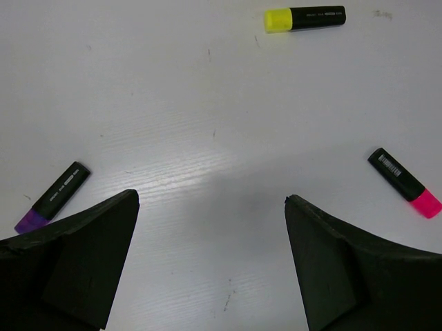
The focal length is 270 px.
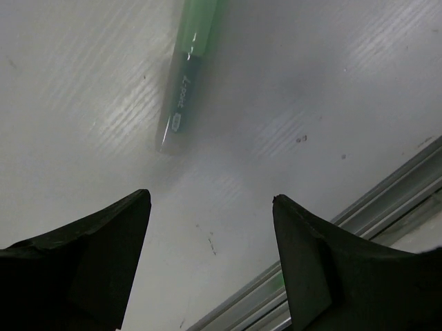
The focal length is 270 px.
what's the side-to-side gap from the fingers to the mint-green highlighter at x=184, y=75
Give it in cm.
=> left by 1.8 cm
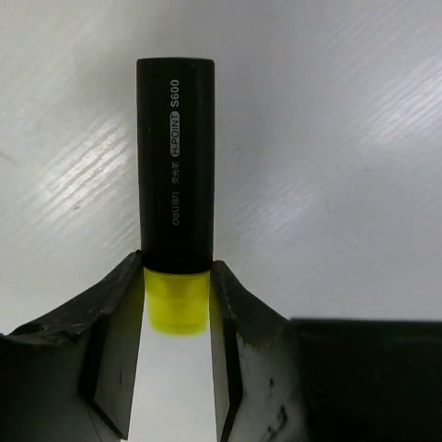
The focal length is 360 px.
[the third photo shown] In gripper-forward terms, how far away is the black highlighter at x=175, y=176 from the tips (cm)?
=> 0.8 cm
